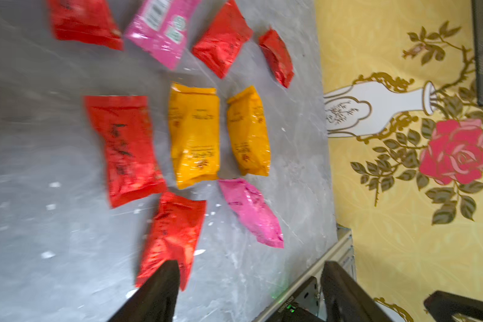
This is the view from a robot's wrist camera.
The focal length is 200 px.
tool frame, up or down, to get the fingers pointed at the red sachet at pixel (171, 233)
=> Move the gripper down.
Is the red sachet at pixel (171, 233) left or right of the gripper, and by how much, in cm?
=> Best guess: 8 centimeters left.
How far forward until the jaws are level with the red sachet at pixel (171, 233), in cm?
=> 10 centimeters along the approach axis.
